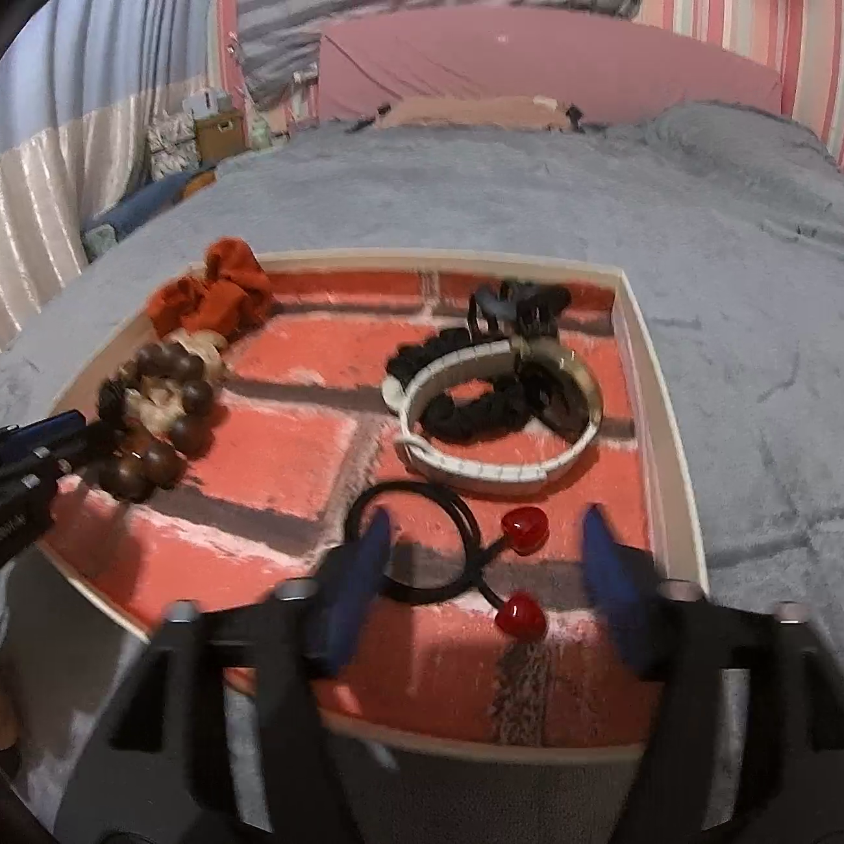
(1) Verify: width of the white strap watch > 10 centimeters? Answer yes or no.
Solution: no
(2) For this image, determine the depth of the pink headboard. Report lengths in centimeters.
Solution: 109.4 centimeters.
